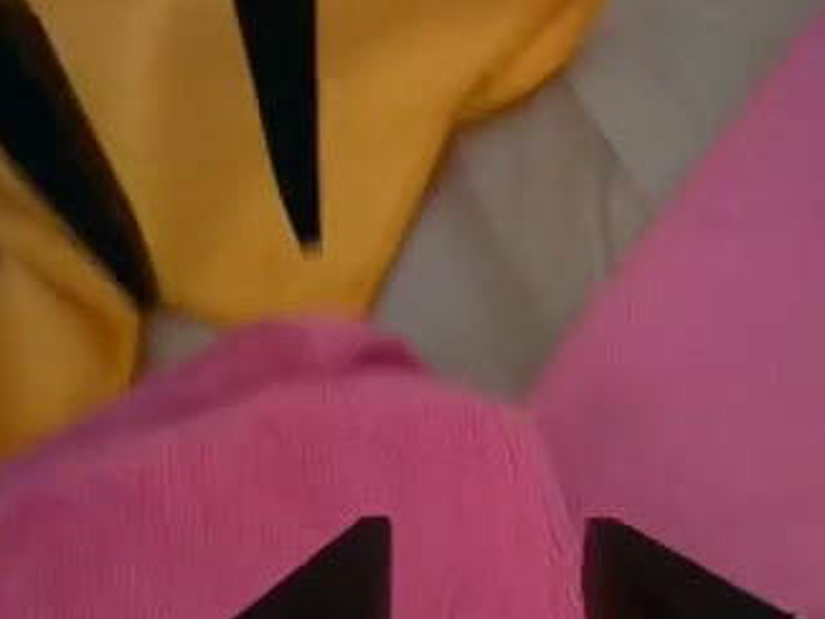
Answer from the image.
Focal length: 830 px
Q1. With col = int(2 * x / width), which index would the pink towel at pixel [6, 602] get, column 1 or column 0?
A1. Column 0.

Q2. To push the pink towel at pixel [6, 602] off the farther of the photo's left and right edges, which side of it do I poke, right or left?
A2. Left.

